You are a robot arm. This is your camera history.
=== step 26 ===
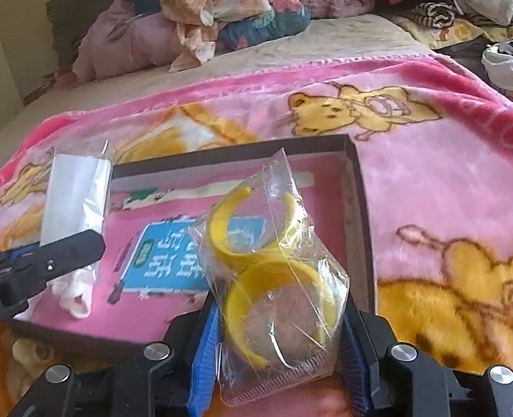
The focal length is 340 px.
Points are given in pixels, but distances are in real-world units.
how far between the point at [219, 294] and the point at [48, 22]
roughly 2.857 m
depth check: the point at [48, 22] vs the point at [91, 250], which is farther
the point at [48, 22]
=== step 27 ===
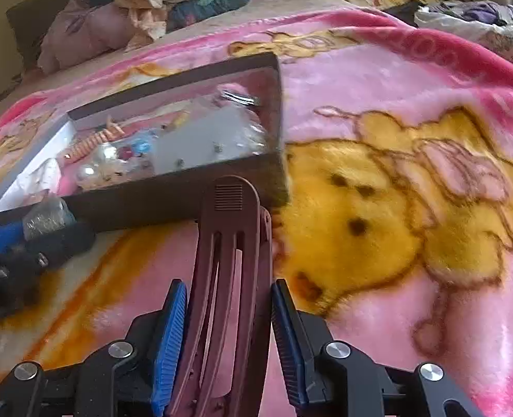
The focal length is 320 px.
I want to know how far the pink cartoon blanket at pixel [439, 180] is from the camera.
roughly 0.183 m
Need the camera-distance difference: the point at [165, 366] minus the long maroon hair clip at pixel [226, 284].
roughly -0.038 m
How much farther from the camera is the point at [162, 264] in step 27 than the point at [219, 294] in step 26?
0.074 m
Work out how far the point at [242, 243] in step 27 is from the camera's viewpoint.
roughly 0.122 m
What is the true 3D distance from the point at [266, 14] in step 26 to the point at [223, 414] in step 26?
roughly 1.160 m
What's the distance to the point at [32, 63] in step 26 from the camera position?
roughly 2.159 m
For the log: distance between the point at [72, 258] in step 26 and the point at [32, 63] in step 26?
roughly 2.946 m
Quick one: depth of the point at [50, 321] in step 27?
roughly 0.169 m
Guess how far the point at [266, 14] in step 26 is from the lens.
roughly 1.022 m
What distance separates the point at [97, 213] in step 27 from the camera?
roughly 0.202 m
